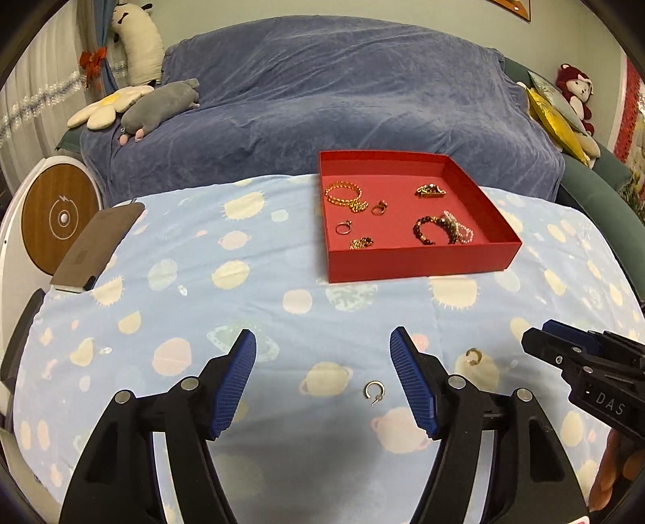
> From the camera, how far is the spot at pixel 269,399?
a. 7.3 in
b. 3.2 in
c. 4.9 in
a
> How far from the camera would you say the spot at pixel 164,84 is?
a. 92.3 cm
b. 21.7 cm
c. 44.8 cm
a
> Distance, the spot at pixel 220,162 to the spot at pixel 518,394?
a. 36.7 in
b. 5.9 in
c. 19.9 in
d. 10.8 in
a
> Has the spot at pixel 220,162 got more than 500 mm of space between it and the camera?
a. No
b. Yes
b
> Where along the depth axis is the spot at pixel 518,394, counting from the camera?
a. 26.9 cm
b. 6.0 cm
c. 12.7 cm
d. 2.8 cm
b
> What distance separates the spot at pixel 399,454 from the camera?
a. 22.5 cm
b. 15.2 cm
b
